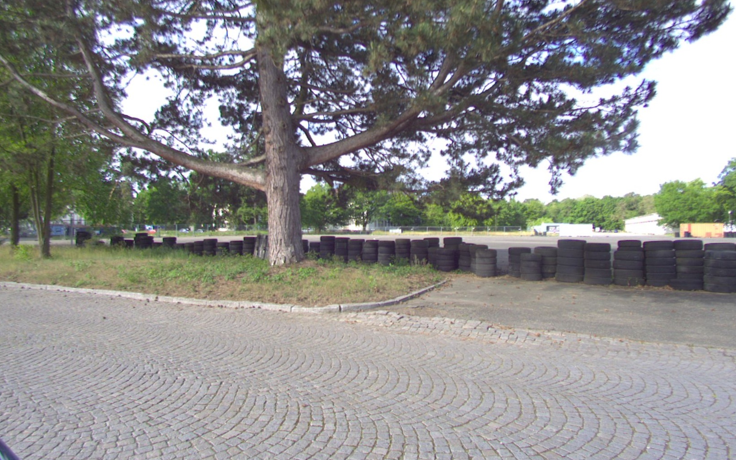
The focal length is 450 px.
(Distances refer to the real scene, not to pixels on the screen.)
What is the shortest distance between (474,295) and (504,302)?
0.81m

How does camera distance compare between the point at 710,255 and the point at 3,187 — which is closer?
the point at 710,255

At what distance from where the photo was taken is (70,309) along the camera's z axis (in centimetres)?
819

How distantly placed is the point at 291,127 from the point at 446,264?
262 inches

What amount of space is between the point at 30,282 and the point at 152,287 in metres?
4.67

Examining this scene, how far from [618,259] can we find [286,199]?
891 centimetres

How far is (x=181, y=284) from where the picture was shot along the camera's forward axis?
34.2ft

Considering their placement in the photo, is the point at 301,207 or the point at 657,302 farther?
the point at 301,207

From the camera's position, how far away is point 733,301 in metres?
8.98

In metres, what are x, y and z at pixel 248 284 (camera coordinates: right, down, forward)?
(-2.59, 1.15, 9.70)

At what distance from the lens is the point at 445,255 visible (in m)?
14.9

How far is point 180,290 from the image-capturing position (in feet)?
32.5

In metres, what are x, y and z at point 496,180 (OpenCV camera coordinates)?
(4.81, -1.81, 17.03)

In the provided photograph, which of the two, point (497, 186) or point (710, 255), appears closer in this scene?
point (710, 255)

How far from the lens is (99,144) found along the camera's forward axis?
16.4m

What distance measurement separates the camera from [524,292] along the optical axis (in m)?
10.3

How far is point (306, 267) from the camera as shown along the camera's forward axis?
11.1 m

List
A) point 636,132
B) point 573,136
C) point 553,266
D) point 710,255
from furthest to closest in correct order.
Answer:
1. point 553,266
2. point 710,255
3. point 573,136
4. point 636,132

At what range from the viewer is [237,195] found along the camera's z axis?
60.9 feet

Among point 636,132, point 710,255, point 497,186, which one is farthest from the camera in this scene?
point 497,186

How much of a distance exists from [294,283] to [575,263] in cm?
778

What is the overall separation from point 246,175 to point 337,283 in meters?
5.33

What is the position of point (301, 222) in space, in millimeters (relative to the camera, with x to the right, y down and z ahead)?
(-1813, -187, 12094)
